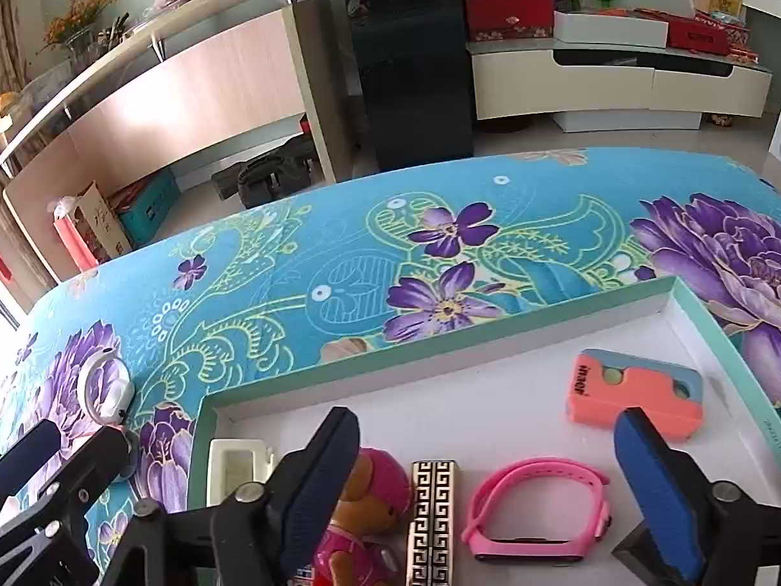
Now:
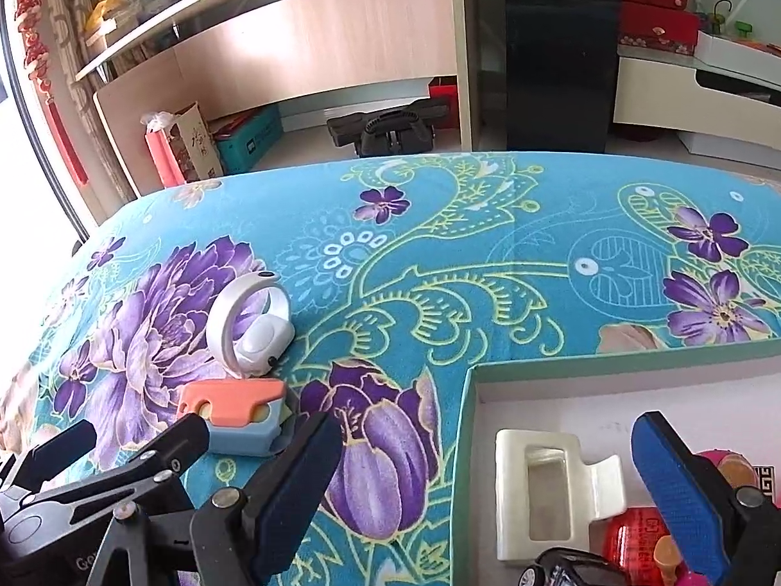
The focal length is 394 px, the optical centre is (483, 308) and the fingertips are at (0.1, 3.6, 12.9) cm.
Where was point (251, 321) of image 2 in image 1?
[111, 386]
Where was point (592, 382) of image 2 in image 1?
[292, 396]
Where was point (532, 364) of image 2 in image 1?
[238, 389]
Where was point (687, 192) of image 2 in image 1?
[443, 191]
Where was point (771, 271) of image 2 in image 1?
[521, 250]
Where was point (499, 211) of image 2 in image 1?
[265, 259]
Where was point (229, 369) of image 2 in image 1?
[97, 424]
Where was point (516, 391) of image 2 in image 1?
[248, 410]
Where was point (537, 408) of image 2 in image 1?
[269, 421]
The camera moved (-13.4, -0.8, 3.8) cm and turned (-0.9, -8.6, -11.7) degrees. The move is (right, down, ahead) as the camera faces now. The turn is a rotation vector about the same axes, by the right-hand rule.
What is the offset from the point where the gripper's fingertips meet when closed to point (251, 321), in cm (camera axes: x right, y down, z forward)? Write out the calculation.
In image 1: (111, 386)
Lens distortion: too large to triangulate
Depth by eye: about 22.7 cm
Right of the camera: about -15.3 cm
Down from the camera: about 0.8 cm
Offset = (right, down, depth) - fingertips = (-15.3, 0.8, 22.7) - (0.1, 3.6, 12.9) = (-15.4, -2.8, 9.8) cm
Would closing now pinch that exact spot? no
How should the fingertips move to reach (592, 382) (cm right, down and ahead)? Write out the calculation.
In image 1: (292, 396)
Lens distortion: too large to triangulate
Depth by eye: about 17.7 cm
Right of the camera: about 5.1 cm
Down from the camera: about 3.4 cm
Offset = (right, down, depth) - fingertips = (5.1, 3.4, 17.7) - (0.1, 3.6, 12.9) = (5.0, -0.2, 4.8) cm
Would closing now pinch that exact spot? no
